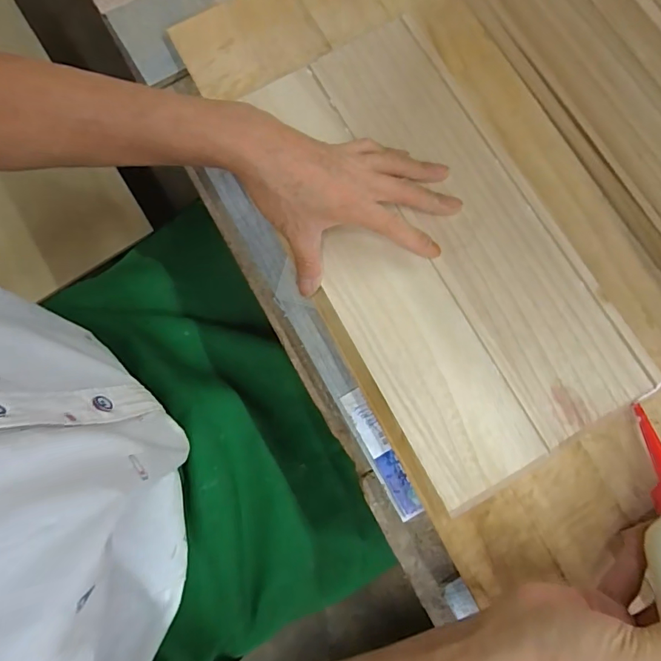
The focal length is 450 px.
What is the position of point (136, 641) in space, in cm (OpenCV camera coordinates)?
(-13.0, 20.8, 32.1)

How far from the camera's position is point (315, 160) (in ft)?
0.987

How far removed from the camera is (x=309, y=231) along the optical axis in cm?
32.6

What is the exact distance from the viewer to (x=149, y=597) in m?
0.322

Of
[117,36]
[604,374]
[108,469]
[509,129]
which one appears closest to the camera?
[108,469]

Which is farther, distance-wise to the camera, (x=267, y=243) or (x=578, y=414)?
(x=267, y=243)

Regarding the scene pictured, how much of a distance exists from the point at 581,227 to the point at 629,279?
0.179 ft

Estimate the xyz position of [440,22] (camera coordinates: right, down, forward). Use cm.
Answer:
(9.9, -27.9, 38.2)

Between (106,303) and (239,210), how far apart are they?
16.2 centimetres

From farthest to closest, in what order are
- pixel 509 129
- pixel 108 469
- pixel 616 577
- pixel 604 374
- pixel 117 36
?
pixel 117 36 → pixel 509 129 → pixel 604 374 → pixel 616 577 → pixel 108 469

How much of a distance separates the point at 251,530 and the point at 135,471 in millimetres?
178

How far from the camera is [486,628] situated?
261 millimetres

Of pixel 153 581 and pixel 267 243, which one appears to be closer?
pixel 153 581

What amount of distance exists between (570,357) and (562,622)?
172 millimetres

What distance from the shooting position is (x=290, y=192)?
0.301m

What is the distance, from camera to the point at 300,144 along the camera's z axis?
0.983ft

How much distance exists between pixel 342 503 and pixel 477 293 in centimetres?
23.3

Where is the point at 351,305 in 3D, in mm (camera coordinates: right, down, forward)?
(17, -20, 348)

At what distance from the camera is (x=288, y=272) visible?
0.370 m

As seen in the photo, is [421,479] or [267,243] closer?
[421,479]

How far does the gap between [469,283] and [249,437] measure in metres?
0.237

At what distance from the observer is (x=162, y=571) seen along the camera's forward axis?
0.324m

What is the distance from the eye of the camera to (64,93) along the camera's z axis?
0.896 feet
